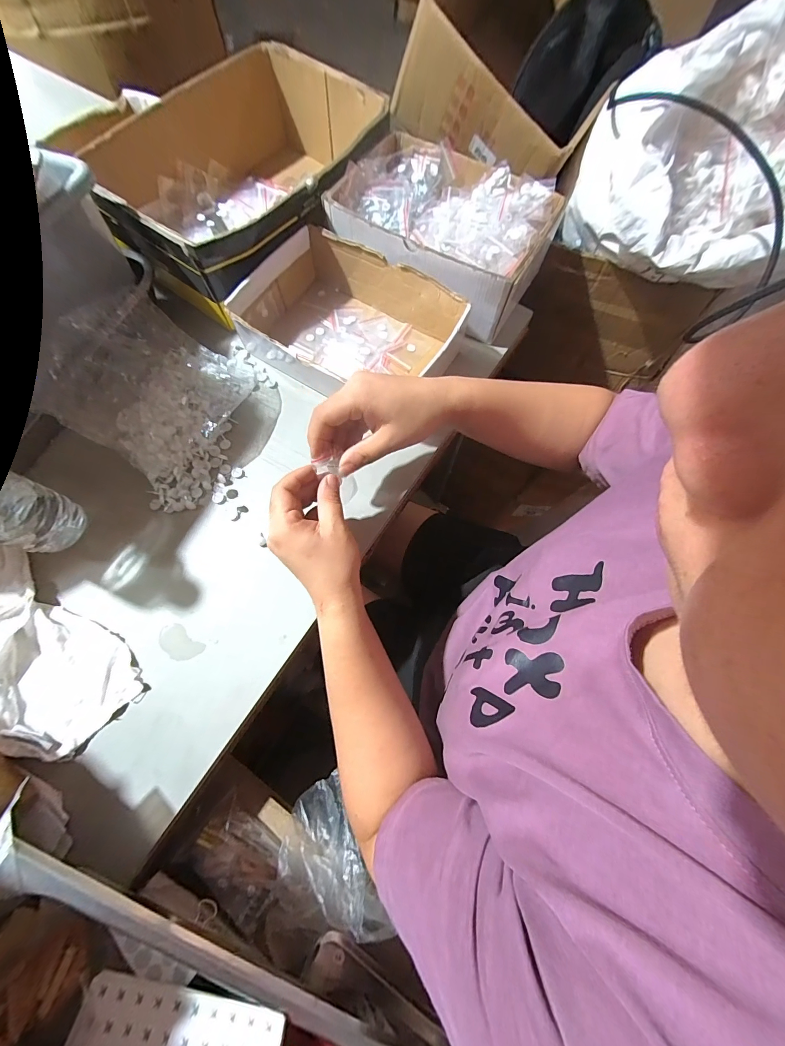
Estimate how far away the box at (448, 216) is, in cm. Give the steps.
Edge pixels: (348, 166), (529, 285)
Actual size ≈ 28.0 cm
Size in the image = √((529 - 348)² + (285 - 166)²) = 217 px
Focal length ≈ 350 px
Depth = focal length · actual size / size in the image = 350 · 28.0 / 217 = 45.2 cm
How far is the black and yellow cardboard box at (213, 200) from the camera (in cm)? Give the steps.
Edge pixels: (289, 47), (125, 246)
Actual size ≈ 34.8 cm
Size in the image = √((289 - 125)² + (246 - 47)²) = 258 px
Depth = focal length · actual size / size in the image = 350 · 34.8 / 258 = 47.2 cm
